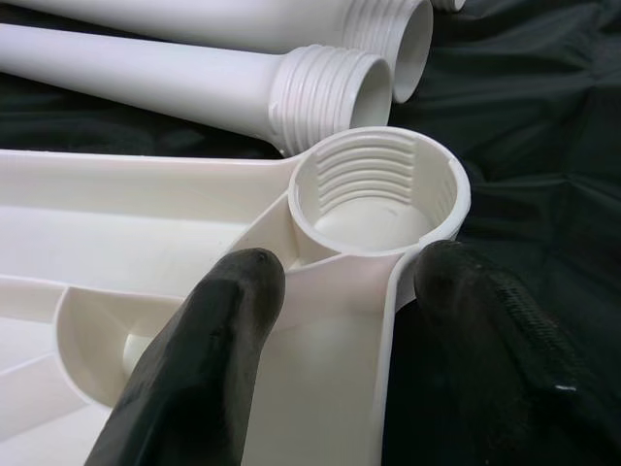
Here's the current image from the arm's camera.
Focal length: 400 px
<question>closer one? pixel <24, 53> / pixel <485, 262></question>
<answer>Of pixel <24, 53> and pixel <485, 262>, nearest the camera position is pixel <485, 262>.</answer>
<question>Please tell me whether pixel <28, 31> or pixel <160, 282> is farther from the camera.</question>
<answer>Seen from the camera, of pixel <28, 31> and pixel <160, 282> the further one is pixel <28, 31>.</answer>
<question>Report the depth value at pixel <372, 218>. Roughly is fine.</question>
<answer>The depth of pixel <372, 218> is 14 centimetres.</answer>
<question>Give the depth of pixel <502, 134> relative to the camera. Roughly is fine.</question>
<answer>The distance between the lens and pixel <502, 134> is 17 centimetres.</answer>
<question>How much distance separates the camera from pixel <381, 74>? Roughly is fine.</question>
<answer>The camera depth at pixel <381, 74> is 16 centimetres.</answer>
